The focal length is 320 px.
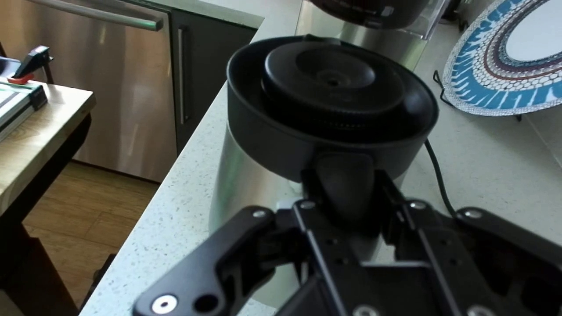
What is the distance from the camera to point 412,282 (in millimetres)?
89

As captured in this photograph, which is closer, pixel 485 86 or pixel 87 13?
pixel 485 86

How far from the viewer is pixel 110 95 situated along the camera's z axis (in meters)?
1.105

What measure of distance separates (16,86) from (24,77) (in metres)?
0.022

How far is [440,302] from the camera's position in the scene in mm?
78

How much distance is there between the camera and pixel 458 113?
26.03 inches

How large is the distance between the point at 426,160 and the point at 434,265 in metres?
0.476

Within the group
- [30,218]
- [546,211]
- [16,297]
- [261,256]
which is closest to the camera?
[261,256]

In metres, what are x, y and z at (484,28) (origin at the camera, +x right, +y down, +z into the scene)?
(0.462, -0.300, 0.739)

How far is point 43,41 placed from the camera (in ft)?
3.288

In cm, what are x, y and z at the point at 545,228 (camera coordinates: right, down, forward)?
(37.2, 9.8, 45.9)

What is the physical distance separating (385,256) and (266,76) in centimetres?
28.1

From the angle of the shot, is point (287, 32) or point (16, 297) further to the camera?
point (287, 32)

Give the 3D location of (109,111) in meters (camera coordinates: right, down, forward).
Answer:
(-0.628, -0.174, 1.162)

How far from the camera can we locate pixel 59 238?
3.981ft

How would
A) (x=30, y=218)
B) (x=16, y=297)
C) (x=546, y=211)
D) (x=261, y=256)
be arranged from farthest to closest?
(x=30, y=218), (x=16, y=297), (x=546, y=211), (x=261, y=256)

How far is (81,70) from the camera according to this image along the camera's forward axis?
105.2 cm

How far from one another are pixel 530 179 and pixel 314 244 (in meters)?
0.601

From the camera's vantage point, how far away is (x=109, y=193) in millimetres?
1387

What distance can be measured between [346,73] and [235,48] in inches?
30.70

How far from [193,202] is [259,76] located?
0.233 metres

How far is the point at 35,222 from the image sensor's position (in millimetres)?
1248
